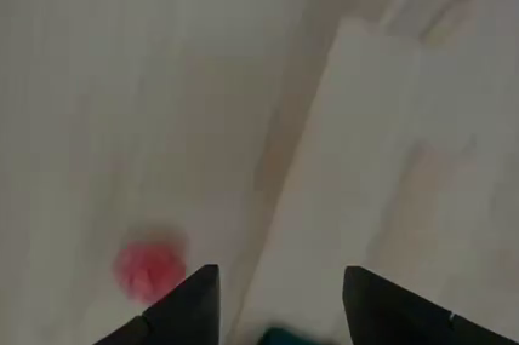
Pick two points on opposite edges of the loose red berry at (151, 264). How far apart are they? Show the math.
True size ≈ 3.2 cm
Edges: (121, 285), (184, 243)
Size in the image = √((184 - 121)² + (285 - 243)²) = 76 px
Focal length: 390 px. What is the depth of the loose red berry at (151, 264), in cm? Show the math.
Distance = focal length × true size / size in the image = 390 × 3.2 / 76 = 16.4 cm
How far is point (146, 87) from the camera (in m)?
0.144
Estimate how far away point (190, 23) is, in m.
0.139
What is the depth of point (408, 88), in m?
0.159
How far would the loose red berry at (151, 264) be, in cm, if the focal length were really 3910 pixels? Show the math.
Distance = focal length × true size / size in the image = 3910 × 3.2 / 76 = 164.6 cm
